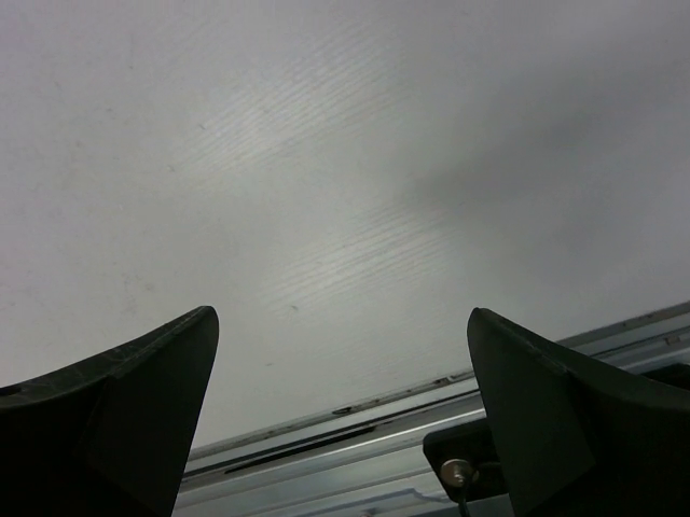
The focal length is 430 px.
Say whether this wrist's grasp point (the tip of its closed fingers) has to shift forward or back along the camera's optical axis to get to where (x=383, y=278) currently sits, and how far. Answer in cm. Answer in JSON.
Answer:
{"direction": "forward", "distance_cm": 14.5}

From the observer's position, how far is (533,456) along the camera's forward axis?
96 mm

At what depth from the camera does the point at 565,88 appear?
23.4cm

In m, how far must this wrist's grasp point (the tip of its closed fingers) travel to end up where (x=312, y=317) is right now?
0.169

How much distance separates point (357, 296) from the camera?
0.303m

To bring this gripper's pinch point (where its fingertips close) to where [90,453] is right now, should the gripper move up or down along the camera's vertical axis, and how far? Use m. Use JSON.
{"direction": "down", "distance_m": 0.017}

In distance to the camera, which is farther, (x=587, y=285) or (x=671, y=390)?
(x=587, y=285)

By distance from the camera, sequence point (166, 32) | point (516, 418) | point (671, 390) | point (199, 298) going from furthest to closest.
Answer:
1. point (199, 298)
2. point (166, 32)
3. point (516, 418)
4. point (671, 390)

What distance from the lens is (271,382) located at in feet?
1.129

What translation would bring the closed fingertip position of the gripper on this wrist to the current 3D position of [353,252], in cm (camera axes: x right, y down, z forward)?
(1.0, -2.2, 14.2)

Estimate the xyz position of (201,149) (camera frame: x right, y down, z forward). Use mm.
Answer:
(-95, -72, 283)

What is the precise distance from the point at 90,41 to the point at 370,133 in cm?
19.0

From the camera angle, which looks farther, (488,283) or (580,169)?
(488,283)

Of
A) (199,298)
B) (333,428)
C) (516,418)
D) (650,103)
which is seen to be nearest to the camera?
(516,418)

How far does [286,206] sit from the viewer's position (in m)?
0.287

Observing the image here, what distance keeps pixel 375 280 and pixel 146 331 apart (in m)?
0.196

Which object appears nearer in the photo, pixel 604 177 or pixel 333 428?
pixel 604 177

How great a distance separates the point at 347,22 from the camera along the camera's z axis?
0.241 m

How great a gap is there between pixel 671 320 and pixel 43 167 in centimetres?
44.7

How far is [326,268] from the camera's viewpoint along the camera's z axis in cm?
29.9

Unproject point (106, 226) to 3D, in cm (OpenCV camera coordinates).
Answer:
(-17.8, -2.3, 31.7)

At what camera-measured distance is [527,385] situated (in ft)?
0.323

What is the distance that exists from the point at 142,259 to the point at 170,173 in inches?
2.91

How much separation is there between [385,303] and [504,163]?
0.121 meters

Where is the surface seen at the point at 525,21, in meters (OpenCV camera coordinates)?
(0.098, -0.127, 0.226)

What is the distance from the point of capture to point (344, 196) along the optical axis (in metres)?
0.278

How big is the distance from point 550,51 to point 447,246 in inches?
4.90
